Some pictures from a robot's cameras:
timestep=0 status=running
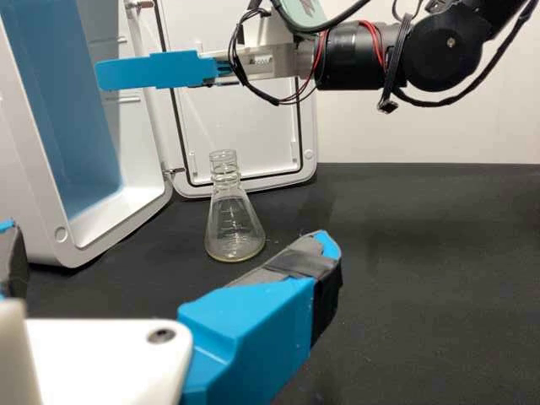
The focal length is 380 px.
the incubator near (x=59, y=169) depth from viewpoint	0.693 m
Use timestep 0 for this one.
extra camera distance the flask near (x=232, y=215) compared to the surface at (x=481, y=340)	0.142 m
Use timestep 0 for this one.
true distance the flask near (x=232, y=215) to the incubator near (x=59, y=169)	0.410 m
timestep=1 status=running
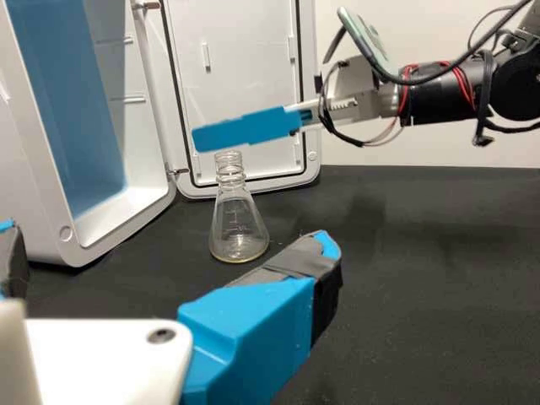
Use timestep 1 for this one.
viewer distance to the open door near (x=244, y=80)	0.647 m
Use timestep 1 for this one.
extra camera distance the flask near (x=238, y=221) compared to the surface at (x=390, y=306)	0.092 m
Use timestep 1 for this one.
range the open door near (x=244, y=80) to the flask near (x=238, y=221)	0.295 m
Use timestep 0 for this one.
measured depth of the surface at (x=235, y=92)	0.654 m
